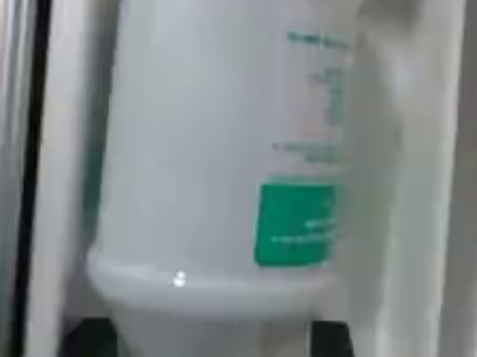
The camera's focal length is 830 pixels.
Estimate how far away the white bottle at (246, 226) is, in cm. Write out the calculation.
Physical size: about 4.0 cm
Edge pixels: (100, 210), (332, 236)
Size in the image = sqrt((332 - 100)^2 + (236 - 210)^2) = 233 px
Depth = focal length * physical size / size in the image = 830 * 4.0 / 233 = 14.2 cm
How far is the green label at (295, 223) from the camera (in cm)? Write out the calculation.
Physical size: about 1.4 cm
Edge pixels: (295, 181), (295, 266)
Size in the image = 266 - 181 = 85 px
Depth = focal length * physical size / size in the image = 830 * 1.4 / 85 = 13.7 cm
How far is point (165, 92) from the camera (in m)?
0.14
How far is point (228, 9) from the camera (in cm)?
13.4
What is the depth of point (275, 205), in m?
0.14
